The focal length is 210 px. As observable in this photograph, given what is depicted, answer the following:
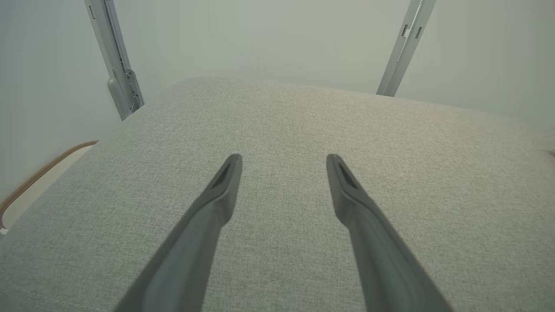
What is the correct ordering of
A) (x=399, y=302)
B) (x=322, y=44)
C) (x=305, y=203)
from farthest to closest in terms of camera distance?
(x=322, y=44) > (x=305, y=203) > (x=399, y=302)

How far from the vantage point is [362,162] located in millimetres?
283

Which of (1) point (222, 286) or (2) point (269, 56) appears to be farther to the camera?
(2) point (269, 56)

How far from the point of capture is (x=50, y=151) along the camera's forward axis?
49.8cm

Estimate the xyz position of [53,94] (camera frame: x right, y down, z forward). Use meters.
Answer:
(-0.557, -0.138, 0.498)

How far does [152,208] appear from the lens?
0.214 m

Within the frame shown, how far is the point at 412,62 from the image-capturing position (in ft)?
2.387

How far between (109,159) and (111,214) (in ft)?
0.302

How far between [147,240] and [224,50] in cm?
72.6

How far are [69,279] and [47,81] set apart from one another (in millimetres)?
564

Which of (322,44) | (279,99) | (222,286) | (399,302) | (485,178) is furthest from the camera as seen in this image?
(322,44)

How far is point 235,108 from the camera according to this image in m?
0.373

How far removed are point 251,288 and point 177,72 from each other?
85.7 centimetres

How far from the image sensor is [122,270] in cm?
17.3

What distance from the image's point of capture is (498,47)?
66.4 cm

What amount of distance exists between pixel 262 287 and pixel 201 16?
0.811 m

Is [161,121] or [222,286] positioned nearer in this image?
[222,286]

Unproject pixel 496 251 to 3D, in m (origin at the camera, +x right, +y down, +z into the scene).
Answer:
(0.229, 0.107, 0.207)

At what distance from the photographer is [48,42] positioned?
469mm

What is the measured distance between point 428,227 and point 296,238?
0.471ft

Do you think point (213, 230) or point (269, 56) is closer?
point (213, 230)

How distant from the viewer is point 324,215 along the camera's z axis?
0.732ft

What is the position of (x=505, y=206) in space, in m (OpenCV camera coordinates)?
(0.285, 0.071, 0.247)
